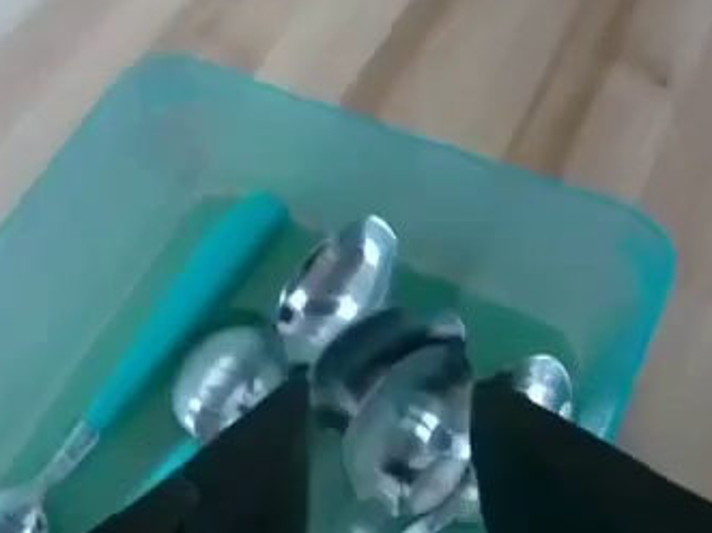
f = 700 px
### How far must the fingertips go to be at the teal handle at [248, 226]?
17.0 cm

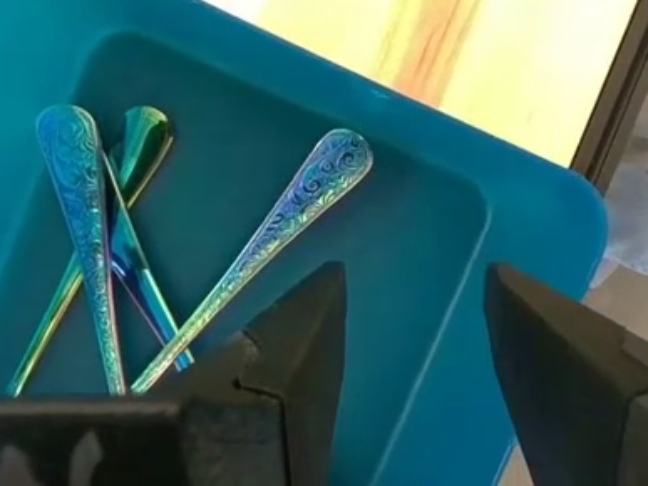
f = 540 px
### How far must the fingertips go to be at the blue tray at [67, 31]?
14.7 cm

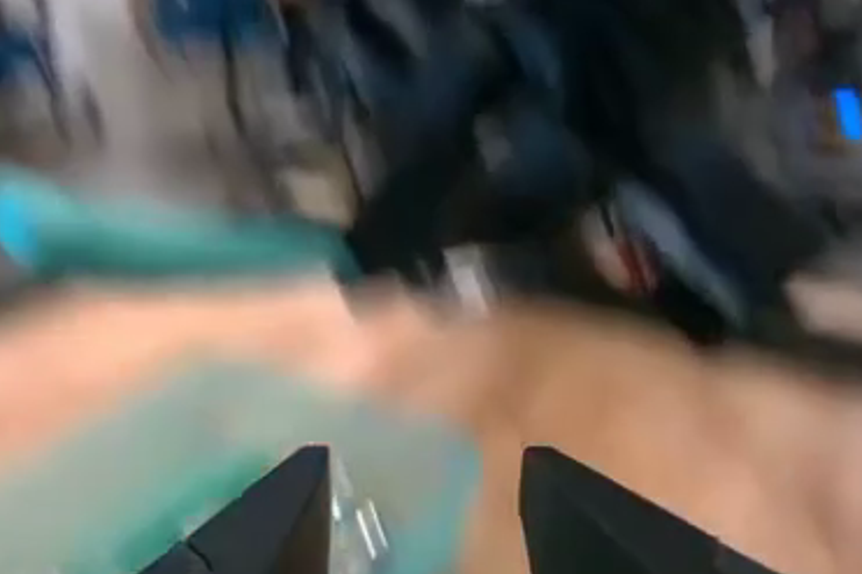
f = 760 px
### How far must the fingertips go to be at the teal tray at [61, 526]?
34.8 cm

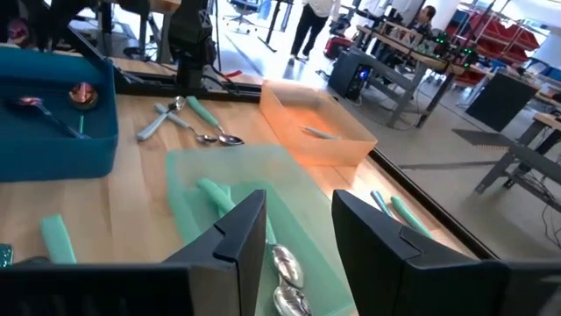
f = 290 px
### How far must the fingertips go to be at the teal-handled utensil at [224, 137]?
44.4 cm

